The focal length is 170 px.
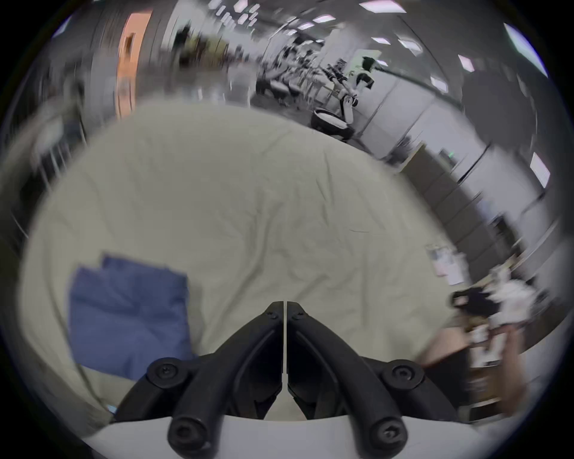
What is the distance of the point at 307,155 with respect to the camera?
2.126ft

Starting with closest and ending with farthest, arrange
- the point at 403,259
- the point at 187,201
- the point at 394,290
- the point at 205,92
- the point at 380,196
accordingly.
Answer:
the point at 187,201 < the point at 394,290 < the point at 403,259 < the point at 380,196 < the point at 205,92

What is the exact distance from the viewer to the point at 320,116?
2.239m

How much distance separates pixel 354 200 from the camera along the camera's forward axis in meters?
0.571

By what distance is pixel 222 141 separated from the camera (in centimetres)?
48.9

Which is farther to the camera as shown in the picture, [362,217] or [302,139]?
[302,139]

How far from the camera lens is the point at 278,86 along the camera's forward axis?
274.7 cm

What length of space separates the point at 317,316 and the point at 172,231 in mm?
305

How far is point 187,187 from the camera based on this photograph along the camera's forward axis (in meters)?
0.334

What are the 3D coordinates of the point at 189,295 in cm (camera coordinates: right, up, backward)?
(-14.9, -10.1, -22.1)

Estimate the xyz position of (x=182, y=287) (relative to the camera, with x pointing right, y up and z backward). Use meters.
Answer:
(-0.145, -0.078, -0.197)

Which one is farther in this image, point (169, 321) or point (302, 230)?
point (302, 230)

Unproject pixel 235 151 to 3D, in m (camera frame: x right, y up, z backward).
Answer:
(-0.162, 0.248, -0.480)

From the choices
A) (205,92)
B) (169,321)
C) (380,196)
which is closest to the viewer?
(169,321)

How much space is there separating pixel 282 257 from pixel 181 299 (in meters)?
0.196

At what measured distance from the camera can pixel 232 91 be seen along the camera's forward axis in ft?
8.664

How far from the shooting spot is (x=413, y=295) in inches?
15.49

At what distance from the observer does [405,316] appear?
336mm

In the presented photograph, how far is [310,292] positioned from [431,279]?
566 millimetres

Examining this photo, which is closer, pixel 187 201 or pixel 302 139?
pixel 187 201

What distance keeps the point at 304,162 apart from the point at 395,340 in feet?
2.038

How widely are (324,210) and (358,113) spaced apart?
4.116m

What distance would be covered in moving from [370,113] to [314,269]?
4.014m
